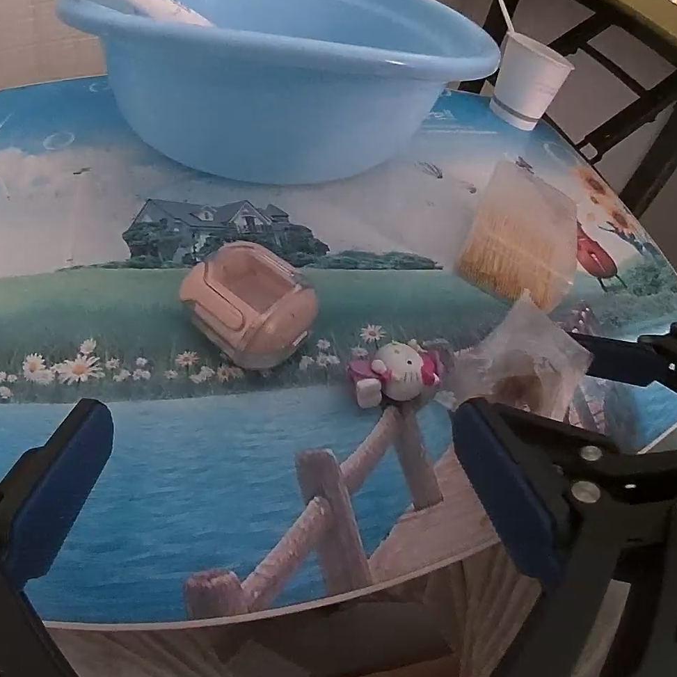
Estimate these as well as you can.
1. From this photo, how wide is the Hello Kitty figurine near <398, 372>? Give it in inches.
0.8 inches, roughly.
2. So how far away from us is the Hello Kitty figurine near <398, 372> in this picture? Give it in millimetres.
Approximately 143 millimetres.
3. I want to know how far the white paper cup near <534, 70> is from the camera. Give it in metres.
I'd say 0.309 metres.
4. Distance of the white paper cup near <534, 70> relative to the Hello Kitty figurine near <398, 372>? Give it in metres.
It's about 0.337 metres.
